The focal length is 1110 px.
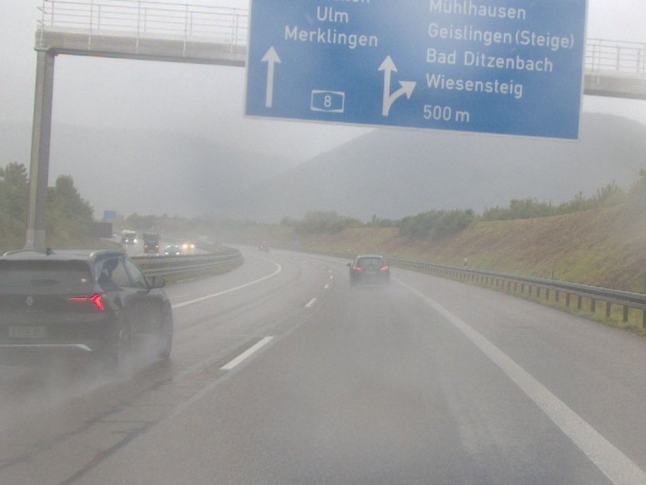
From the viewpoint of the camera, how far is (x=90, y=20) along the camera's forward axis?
35381mm

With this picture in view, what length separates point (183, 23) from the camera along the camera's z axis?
117 feet

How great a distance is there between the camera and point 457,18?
35.9 meters

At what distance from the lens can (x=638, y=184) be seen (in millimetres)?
35420

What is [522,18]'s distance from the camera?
3578 cm

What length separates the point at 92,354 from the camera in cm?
1182

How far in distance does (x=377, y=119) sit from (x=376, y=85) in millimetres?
1046

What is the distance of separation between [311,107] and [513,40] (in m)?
6.92

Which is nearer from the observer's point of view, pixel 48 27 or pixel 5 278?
pixel 5 278

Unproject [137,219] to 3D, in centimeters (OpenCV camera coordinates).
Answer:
(-588, -71, 3603)

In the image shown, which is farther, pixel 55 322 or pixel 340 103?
pixel 340 103

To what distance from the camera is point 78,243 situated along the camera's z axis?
39.1 ft

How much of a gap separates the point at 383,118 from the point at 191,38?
6559mm

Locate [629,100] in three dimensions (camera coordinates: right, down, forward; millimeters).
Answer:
(9982, -4425, 35298)

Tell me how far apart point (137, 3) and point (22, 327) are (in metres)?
25.2

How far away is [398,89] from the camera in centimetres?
3597

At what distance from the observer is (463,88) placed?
35.9 m

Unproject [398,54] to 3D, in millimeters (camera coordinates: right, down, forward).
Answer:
(2454, -5832, 35979)

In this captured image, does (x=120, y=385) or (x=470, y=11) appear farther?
(x=470, y=11)

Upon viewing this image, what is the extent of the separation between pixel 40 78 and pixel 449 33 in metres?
13.2

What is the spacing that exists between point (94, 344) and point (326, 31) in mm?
25276
